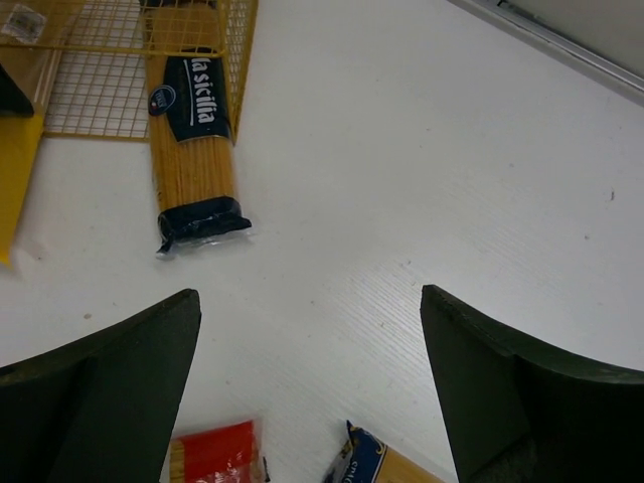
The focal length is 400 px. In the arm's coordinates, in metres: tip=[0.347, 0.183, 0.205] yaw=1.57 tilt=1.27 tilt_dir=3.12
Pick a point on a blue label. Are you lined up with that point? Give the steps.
Blue label: pixel (164, 96)
Where the gripper would land, going straight down: (311, 356)
Error right in the picture ≈ -0.131 m
Error up in the picture ≈ 0.221 m
Picture right, in the arm's axes = (cos(yaw), sin(yaw)) = (cos(1.57), sin(1.57)) = (0.001, 1.000)
Picture up, in the arm's axes = (-sin(yaw), cos(yaw)) = (-1.000, 0.001)
Move = error right * picture right + error up * picture up = -0.131 * (0.001, 1.000) + 0.221 * (-1.000, 0.001) = (-0.221, -0.131) m
Goal = tip + move = (0.347, 0.183) + (-0.221, -0.131) = (0.126, 0.052) m
Length of the move = sqrt((-0.221)^2 + (-0.131)^2) = 0.257 m
Lined up (within 0.02 m)? 0.257 >= 0.02, so no
